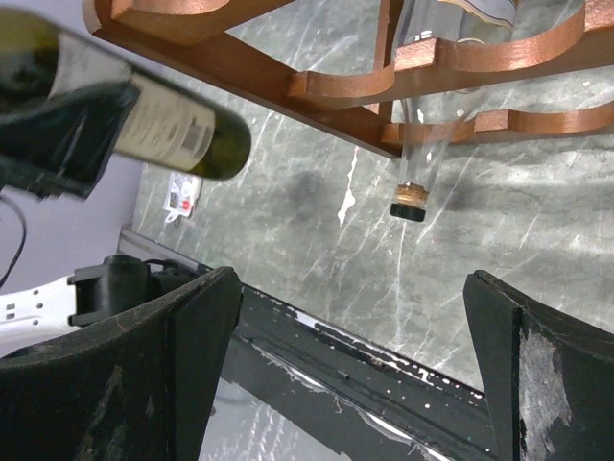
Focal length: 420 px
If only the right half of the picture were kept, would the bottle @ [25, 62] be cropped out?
yes
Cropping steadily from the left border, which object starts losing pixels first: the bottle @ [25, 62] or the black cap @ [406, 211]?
the bottle
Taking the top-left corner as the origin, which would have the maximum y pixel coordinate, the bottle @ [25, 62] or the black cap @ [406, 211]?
the black cap
